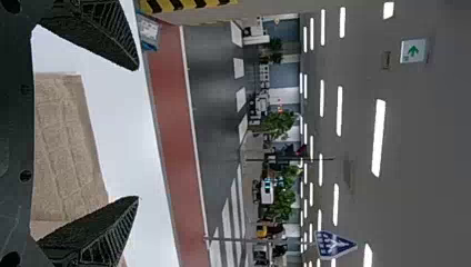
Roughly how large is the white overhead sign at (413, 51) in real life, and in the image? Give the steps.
Physical span ≈ 22.8 cm
Opposite edges: (413, 39), (413, 61)
Span in pixels = 61 - 39 = 22 px
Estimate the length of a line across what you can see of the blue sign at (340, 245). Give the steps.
Physical span ≈ 48.6 cm
Opposite edges: (317, 245), (357, 245)
Span in pixels = 357 - 317 = 40 px
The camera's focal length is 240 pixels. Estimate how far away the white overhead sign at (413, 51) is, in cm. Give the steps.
Depth = focal length · physical span / span in pixels = 240 · 22.8 / 22 = 248.7 cm
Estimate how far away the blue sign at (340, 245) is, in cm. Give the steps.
Depth = focal length · physical span / span in pixels = 240 · 48.6 / 40 = 291.6 cm
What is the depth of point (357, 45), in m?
4.79
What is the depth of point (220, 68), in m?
4.94
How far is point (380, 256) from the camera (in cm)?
395.4
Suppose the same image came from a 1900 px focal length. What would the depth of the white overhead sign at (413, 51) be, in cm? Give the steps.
Depth = focal length · physical span / span in pixels = 1900 · 22.8 / 22 = 1969.1 cm
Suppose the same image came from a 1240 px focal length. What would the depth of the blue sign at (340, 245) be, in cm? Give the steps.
Depth = focal length · physical span / span in pixels = 1240 · 48.6 / 40 = 1506.6 cm
